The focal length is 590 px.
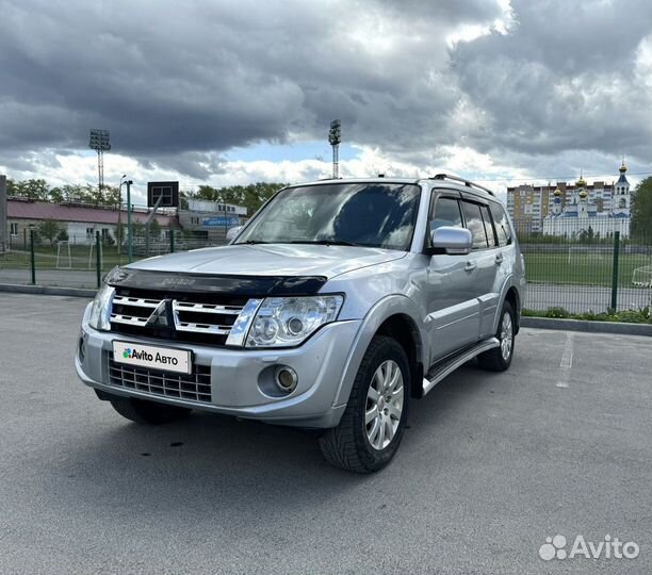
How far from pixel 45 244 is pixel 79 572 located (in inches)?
861

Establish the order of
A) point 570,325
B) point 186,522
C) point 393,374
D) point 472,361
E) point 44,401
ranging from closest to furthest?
point 186,522 → point 393,374 → point 44,401 → point 472,361 → point 570,325

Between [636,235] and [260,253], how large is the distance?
999 centimetres

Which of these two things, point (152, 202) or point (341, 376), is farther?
point (152, 202)

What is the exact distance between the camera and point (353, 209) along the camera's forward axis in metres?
4.52

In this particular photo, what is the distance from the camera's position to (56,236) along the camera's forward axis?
49531mm

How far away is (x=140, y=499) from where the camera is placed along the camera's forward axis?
318cm

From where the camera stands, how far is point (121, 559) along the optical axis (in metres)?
2.59

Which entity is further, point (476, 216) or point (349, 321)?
point (476, 216)

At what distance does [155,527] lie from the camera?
113 inches

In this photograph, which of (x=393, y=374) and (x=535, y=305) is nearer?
(x=393, y=374)

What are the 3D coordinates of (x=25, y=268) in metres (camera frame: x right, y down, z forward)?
(-10.72, -0.66, 21.02)

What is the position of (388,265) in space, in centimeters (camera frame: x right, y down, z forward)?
(39, -14, 372)

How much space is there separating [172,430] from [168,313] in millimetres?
1375

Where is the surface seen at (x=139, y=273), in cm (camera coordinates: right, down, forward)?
(-111, -9, 351)

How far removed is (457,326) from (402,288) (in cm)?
115

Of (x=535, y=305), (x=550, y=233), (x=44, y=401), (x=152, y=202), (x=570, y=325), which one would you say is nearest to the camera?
(x=44, y=401)

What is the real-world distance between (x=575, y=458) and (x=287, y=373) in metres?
2.07

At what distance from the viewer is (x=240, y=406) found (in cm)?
304

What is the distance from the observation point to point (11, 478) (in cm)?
343

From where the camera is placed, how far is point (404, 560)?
2.60 metres

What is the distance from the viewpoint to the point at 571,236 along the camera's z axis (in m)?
13.9

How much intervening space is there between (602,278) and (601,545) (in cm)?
1021
